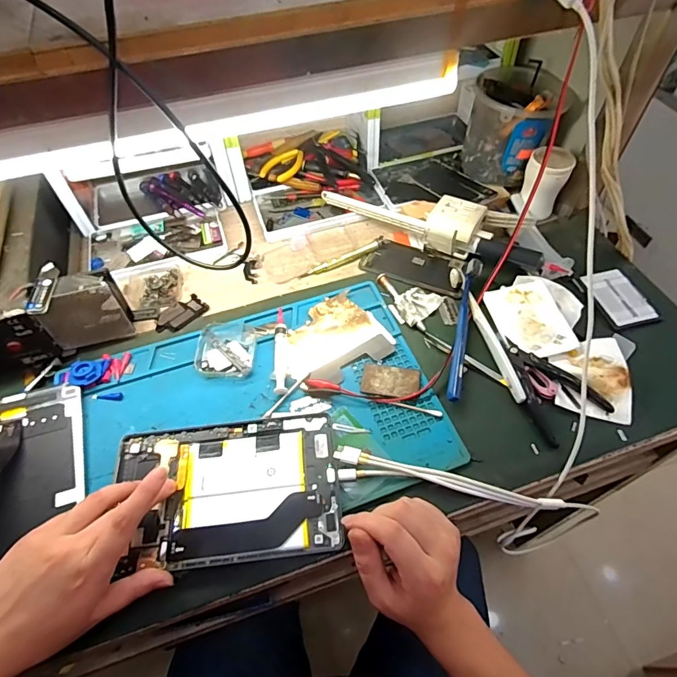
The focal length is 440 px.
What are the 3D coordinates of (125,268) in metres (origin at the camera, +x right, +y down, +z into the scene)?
(-0.280, -0.092, 0.582)

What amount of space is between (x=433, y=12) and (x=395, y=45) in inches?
1.39

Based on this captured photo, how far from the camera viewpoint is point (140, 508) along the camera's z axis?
342 millimetres

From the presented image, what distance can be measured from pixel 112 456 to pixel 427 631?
32.9 centimetres

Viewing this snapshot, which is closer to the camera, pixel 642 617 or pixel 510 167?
pixel 510 167

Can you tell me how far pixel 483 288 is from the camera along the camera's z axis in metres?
0.535

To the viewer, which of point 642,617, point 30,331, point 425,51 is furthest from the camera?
point 642,617

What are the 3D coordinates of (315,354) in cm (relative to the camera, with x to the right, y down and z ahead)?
(-2.6, 1.8, 49.4)

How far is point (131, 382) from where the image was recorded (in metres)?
0.481

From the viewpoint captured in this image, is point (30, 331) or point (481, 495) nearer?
point (481, 495)

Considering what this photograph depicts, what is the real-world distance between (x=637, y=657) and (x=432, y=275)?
97.3 cm

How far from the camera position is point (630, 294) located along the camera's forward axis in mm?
532

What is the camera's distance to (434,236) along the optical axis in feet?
1.848

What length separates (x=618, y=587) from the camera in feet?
3.305

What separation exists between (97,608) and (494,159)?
26.43 inches

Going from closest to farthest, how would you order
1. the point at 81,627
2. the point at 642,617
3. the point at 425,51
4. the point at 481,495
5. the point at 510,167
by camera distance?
the point at 81,627 < the point at 425,51 < the point at 481,495 < the point at 510,167 < the point at 642,617

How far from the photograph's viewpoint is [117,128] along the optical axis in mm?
329

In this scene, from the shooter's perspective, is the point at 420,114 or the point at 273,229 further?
the point at 420,114

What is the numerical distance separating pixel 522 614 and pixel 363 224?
0.939 metres

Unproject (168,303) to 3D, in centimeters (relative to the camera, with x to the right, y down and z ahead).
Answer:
(-21.2, -4.3, 55.1)

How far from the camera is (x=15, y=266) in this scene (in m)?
0.472

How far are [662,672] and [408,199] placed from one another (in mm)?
1081

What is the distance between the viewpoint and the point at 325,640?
994mm
